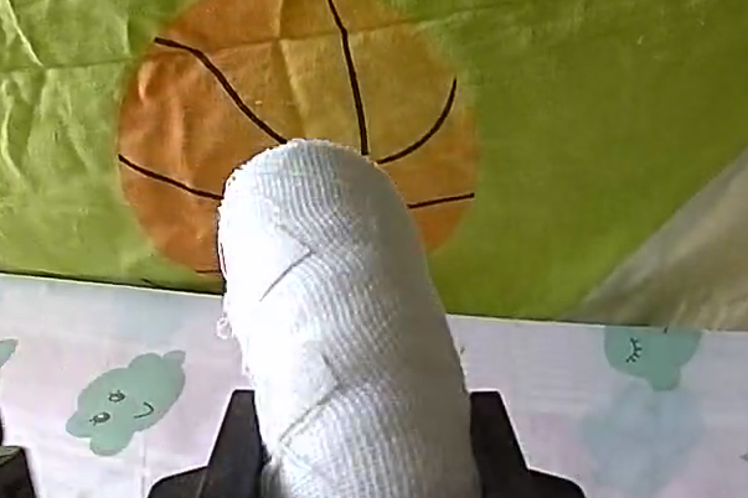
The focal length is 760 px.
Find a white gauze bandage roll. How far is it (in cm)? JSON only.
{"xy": [334, 306], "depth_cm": 11.1}
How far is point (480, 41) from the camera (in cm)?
25.3
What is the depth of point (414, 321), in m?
0.112
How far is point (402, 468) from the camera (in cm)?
9.1
